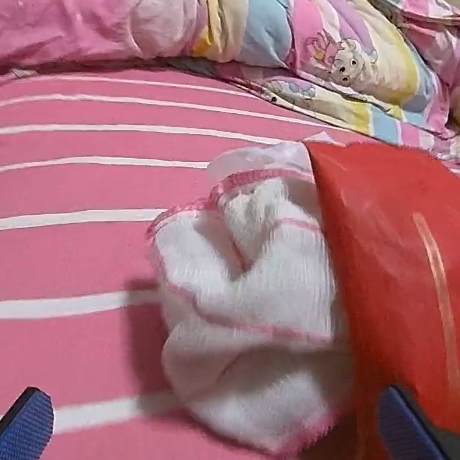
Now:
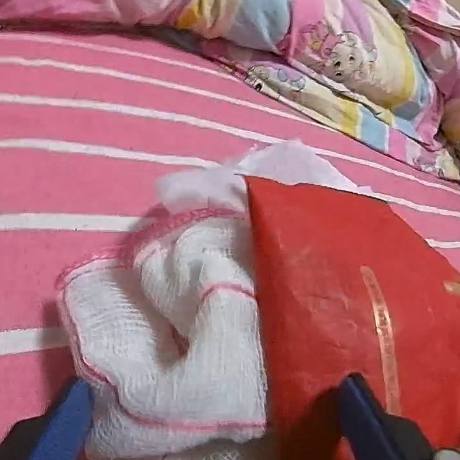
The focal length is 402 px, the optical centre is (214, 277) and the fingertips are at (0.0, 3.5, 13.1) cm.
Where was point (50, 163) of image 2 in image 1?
[103, 174]
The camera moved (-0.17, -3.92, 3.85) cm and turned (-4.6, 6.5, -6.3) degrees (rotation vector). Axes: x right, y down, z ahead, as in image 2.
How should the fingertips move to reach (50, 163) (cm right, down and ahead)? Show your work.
Same point in image 1: (103, 174)
Lens distortion: large, but it mostly cancels out here
Corrected for the turn = (103, 174) rotated by (4.6, -6.5, 6.3) degrees = (63, 119)
Parallax in y = 119 - 163 = -44 px
Pixels from centre = 119 - 277 = -158 px
Depth = (focal length * move down - pixels from centre * move ahead) / parallax = (402 * (-3.92) - (-158) * 3.85) / (-44) = (-1575.84 - (-608.3)) / (-44) = -967.54 / (-44) = 22.0 cm
Right of the camera: about -9.9 cm
Down from the camera: about -6.9 cm
From the fingertips = (right, down, depth) - fingertips = (-9.9, -6.9, 22.0) - (0.0, 3.5, 13.1) = (-9.9, -10.4, 8.9) cm
Is that point where the fingertips would close? no
